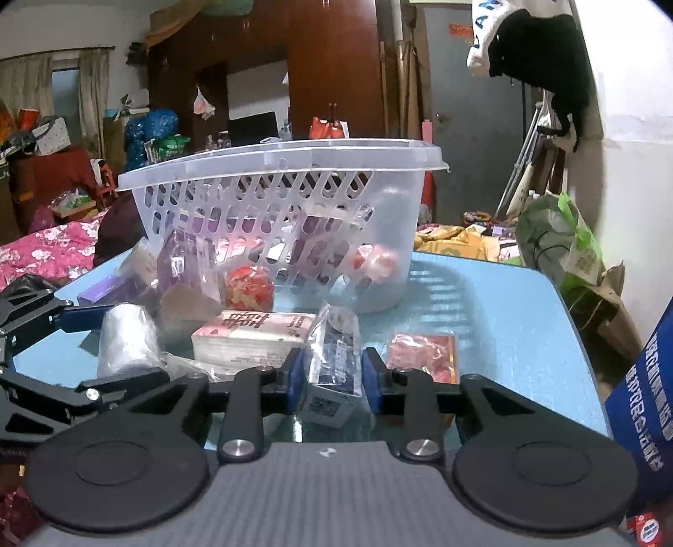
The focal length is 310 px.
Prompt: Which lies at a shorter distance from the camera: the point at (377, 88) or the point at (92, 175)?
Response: the point at (377, 88)

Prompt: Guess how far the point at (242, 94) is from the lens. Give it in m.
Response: 2.90m

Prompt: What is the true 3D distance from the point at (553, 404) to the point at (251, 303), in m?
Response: 0.22m

